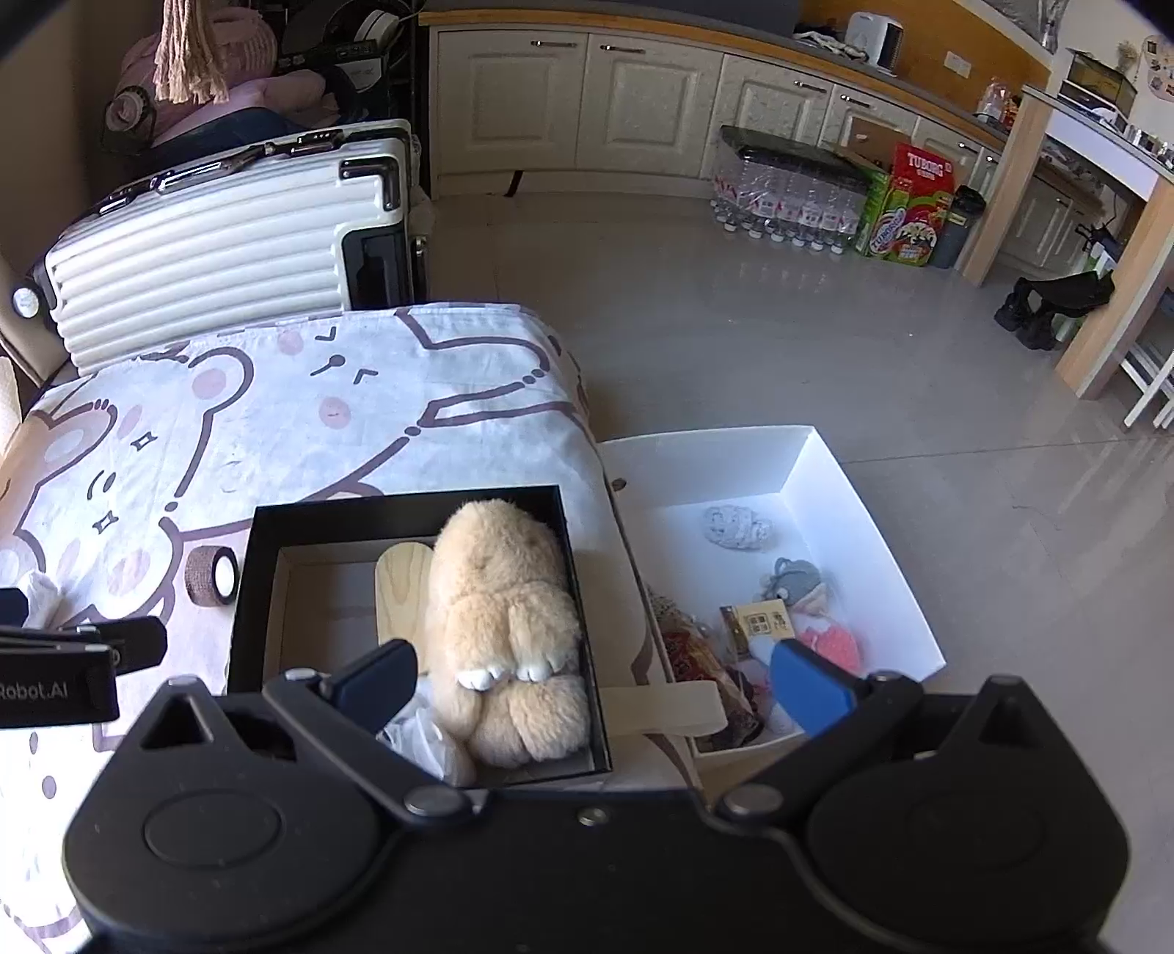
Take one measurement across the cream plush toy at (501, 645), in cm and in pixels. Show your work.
Physical size: about 14.3 cm
Edges: (477, 501), (521, 766)
Size in pixels = sqrt((521 - 477)^2 + (766 - 501)^2) = 269 px
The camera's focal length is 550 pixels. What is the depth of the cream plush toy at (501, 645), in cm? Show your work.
Depth = focal length * physical size / size in pixels = 550 * 14.3 / 269 = 29.2 cm
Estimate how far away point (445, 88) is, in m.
0.753
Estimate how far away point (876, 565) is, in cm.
48.9
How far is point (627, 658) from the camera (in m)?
0.339
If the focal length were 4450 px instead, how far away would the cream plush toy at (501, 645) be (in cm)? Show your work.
Depth = focal length * physical size / size in pixels = 4450 * 14.3 / 269 = 236.6 cm
